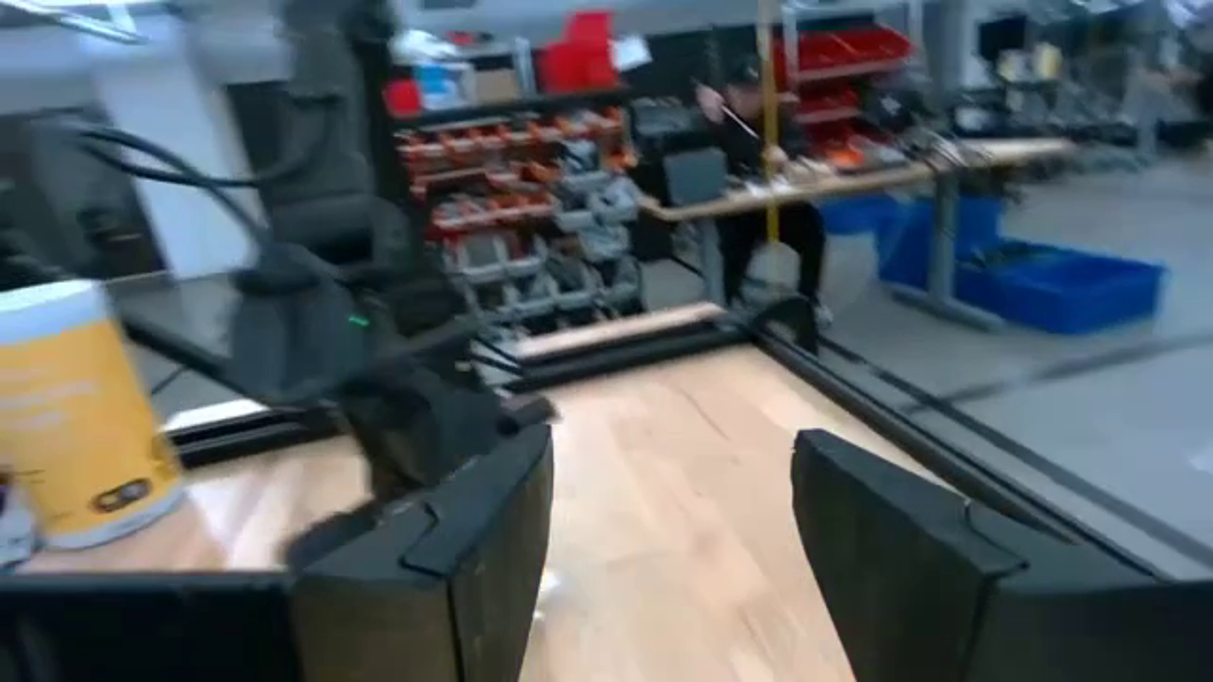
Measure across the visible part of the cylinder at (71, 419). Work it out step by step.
Physical span ~ 22.0 cm
Endpoints: (15, 290), (121, 535)
Span in pixels = sqrt((121 - 15)**2 + (535 - 290)**2) = 267 px
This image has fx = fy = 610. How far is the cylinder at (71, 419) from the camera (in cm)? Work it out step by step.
Distance from the camera = focal length * physical span / span in pixels = 610 * 22.0 / 267 = 50.3 cm
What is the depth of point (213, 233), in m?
4.760
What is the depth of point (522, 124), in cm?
216.3
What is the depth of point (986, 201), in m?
3.089
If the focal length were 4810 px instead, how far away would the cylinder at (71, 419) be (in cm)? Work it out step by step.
Distance from the camera = focal length * physical span / span in pixels = 4810 * 22.0 / 267 = 396.3 cm
